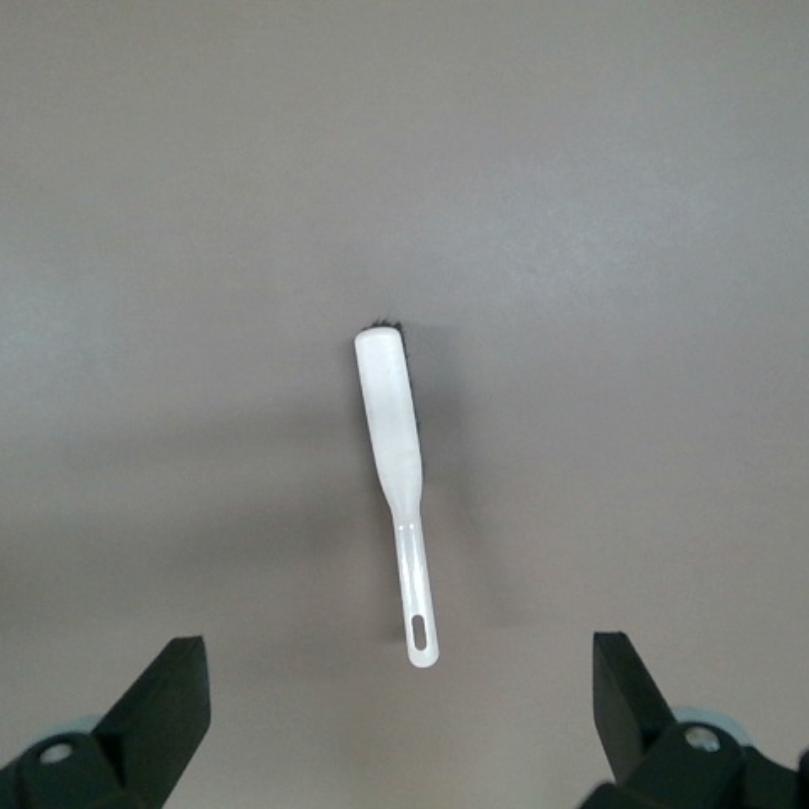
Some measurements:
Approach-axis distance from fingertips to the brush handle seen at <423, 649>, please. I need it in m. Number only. 0.344
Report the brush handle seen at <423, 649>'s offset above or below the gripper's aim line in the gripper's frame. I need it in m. 0.177 down
